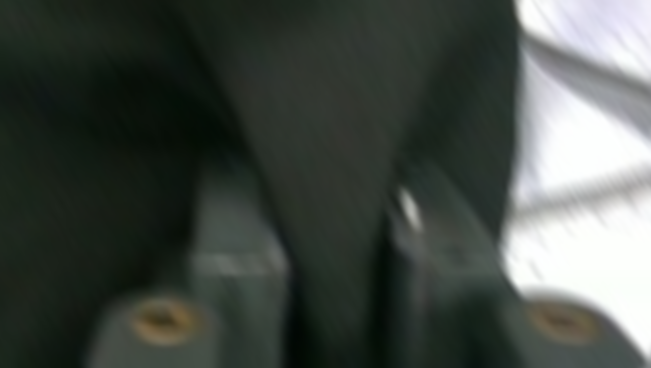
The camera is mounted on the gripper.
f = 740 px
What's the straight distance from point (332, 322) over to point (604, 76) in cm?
15.3 cm
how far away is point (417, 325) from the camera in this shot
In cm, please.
7.9 cm
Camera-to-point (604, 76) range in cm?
21.1 cm
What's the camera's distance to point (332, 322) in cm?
8.6 cm
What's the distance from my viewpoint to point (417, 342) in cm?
7.9 cm
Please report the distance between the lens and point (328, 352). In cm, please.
8.6 cm
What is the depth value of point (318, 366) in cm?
8.6 cm
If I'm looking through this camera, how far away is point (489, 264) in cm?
7.8 cm
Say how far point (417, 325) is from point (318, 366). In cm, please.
1.4 cm
